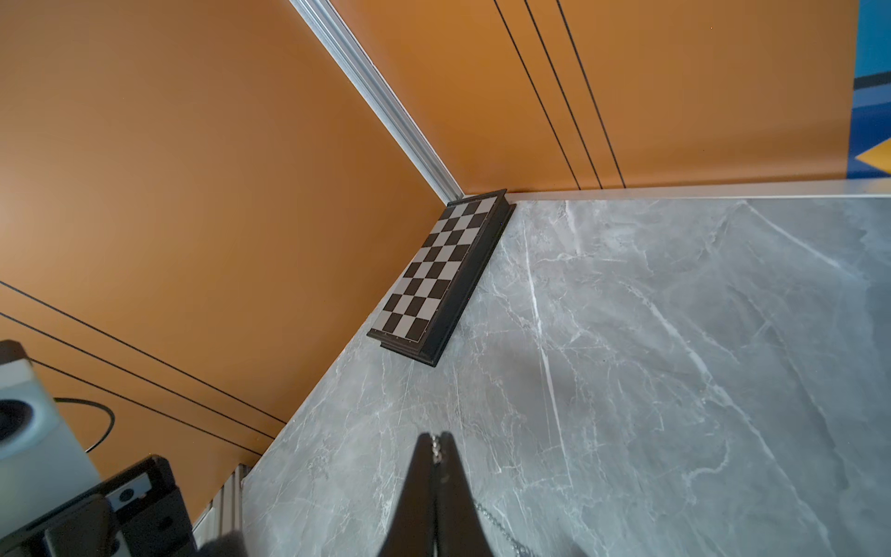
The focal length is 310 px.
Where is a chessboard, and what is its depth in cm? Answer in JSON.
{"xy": [416, 321], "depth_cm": 49.0}
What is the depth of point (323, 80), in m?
0.618
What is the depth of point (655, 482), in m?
0.236
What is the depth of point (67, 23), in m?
0.438
